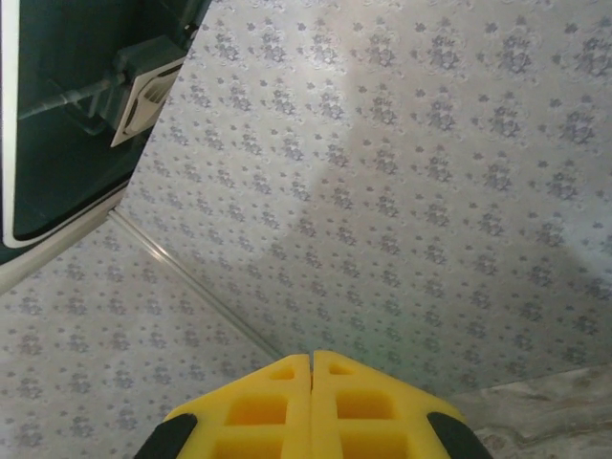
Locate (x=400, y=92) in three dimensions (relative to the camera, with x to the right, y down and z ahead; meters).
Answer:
(0.138, -0.205, 0.552)

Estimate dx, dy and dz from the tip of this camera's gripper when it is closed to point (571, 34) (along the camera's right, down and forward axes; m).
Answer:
(0.311, -0.266, 0.344)

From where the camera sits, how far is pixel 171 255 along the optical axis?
1.042m

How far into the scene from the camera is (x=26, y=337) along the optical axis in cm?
80.5

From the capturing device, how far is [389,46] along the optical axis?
52.2 centimetres

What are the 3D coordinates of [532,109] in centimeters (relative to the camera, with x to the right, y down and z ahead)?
(30.2, -16.2, 49.8)

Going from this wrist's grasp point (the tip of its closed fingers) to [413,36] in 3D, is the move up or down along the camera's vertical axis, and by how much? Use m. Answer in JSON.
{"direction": "up", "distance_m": 0.298}

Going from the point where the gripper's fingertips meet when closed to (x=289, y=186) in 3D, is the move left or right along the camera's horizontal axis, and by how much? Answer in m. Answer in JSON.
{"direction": "left", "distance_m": 0.037}

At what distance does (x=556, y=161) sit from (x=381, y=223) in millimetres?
291

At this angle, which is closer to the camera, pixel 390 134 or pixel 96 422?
pixel 390 134

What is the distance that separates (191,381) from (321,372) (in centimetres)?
96.5

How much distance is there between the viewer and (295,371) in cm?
8.0

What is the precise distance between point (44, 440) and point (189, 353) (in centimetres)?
32.9

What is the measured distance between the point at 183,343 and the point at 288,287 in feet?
1.038

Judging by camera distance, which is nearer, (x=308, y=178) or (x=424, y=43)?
(x=424, y=43)

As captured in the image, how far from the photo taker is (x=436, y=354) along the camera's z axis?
0.846 metres

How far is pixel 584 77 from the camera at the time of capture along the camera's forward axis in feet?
1.494

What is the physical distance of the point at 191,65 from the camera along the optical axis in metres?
0.668

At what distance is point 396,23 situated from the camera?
50.1cm

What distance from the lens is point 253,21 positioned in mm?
578

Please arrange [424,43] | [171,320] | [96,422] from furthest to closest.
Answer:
[171,320]
[96,422]
[424,43]

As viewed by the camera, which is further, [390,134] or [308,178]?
[308,178]

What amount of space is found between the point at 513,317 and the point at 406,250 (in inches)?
9.45

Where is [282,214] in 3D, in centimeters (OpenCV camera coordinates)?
(-5.2, -3.2, 78.9)

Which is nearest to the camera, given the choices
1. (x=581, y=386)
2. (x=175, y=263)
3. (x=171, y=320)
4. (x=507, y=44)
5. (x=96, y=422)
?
(x=507, y=44)

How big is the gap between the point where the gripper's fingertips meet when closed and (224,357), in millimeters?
988

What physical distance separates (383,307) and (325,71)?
0.506 metres
